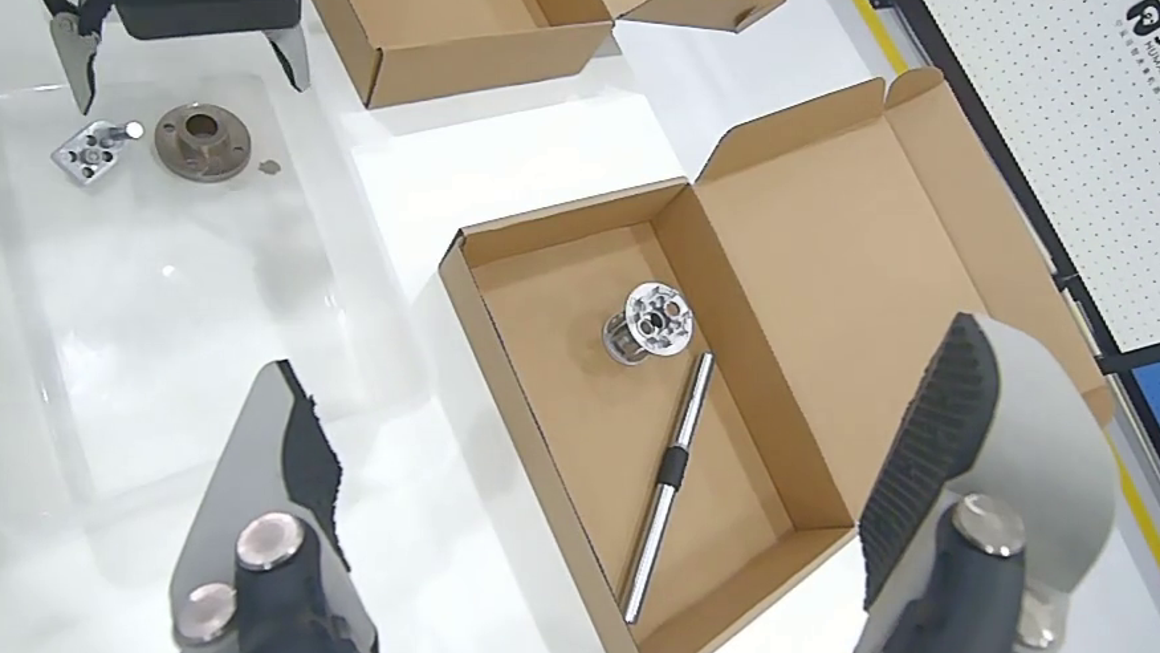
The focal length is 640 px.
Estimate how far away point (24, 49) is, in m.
0.372
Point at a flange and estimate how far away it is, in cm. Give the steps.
Pixel: (203, 138)
Edges: (202, 104), (202, 183)
Size in pixels = 183 - 104 = 79 px
Real size ≈ 5.1 cm
Depth = focal length · real size / size in pixels = 640 · 5.1 / 79 = 41.3 cm
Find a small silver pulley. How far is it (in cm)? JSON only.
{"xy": [648, 324], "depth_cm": 47.0}
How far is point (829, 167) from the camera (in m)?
0.535
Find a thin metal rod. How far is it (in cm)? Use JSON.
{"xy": [670, 483], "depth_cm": 47.4}
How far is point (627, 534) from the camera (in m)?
0.461
